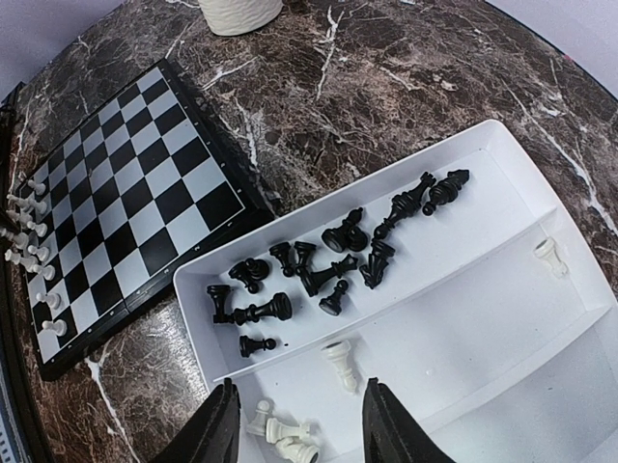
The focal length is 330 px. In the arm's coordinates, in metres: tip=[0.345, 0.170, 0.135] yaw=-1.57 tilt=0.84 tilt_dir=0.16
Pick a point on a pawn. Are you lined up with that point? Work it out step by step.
Pawn: at (445, 192)
Going straight down, the gripper lands at: (335, 377)
Gap right in the image ≈ 0.085 m
Gap up in the image ≈ 0.121 m
Image right, in the arm's axes = (cos(yaw), sin(yaw)) = (cos(-1.57), sin(-1.57)) = (0.001, -1.000)
Image up, in the arm's axes = (-sin(yaw), cos(yaw)) = (1.000, 0.001)
Move = gap right * image right + gap up * image up = 0.085 * (0.001, -1.000) + 0.121 * (1.000, 0.001) = (0.121, -0.085) m
Goal = tip + move = (0.345, 0.170) + (0.121, -0.085) = (0.466, 0.085) m
Length of the move = sqrt(0.121^2 + (-0.085)^2) = 0.148 m
Lined up (within 0.02 m)? 0.148 >= 0.02, so no
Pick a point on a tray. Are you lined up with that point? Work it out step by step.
Tray: at (496, 349)
Going straight down, the gripper lands at: (335, 377)
Gap right in the image ≈ 0.111 m
Gap up in the image ≈ 0.008 m
Image right, in the arm's axes = (cos(yaw), sin(yaw)) = (cos(-1.57), sin(-1.57)) = (0.001, -1.000)
Image up, in the arm's axes = (-sin(yaw), cos(yaw)) = (1.000, 0.001)
Move = gap right * image right + gap up * image up = 0.111 * (0.001, -1.000) + 0.008 * (1.000, 0.001) = (0.008, -0.111) m
Goal = tip + move = (0.345, 0.170) + (0.008, -0.111) = (0.353, 0.059) m
Length of the move = sqrt(0.008^2 + (-0.111)^2) = 0.111 m
Lined up (within 0.02 m)? 0.111 >= 0.02, so no
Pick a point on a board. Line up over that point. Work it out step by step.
Board: at (145, 193)
Going straight down, the gripper lands at: (335, 377)
Gap right in the image ≈ -0.163 m
Gap up in the image ≈ 0.149 m
Image right, in the arm's axes = (cos(yaw), sin(yaw)) = (cos(-1.57), sin(-1.57)) = (0.001, -1.000)
Image up, in the arm's axes = (-sin(yaw), cos(yaw)) = (1.000, 0.001)
Move = gap right * image right + gap up * image up = -0.163 * (0.001, -1.000) + 0.149 * (1.000, 0.001) = (0.149, 0.163) m
Goal = tip + move = (0.345, 0.170) + (0.149, 0.163) = (0.494, 0.333) m
Length of the move = sqrt(0.149^2 + 0.163^2) = 0.221 m
Lined up to begin with (within 0.02 m)? 0.221 >= 0.02, so no
